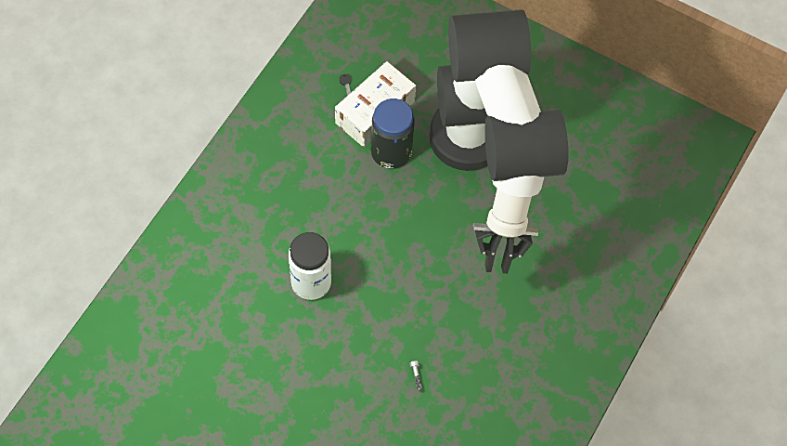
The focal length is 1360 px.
Where along the depth axis is the jar at column 392, row 133, counting from the camera in feet? Write numbers in words.
Seven feet
distance camera the box at column 368, row 98
Measure in feet. Write numbers in words.
Eight feet
Work out how far point column 45, row 70 is from the camera's viewpoint. Measure in feet. Write numbers in words.
Eleven feet
point column 166, row 131 further from lens than point column 474, row 30
Yep
Between point column 575, row 439 and point column 754, row 397, what's closest to the camera?
Point column 575, row 439
How far away from the viewer does point column 496, row 79 sit in feet? Write numbers in words.
Seven feet
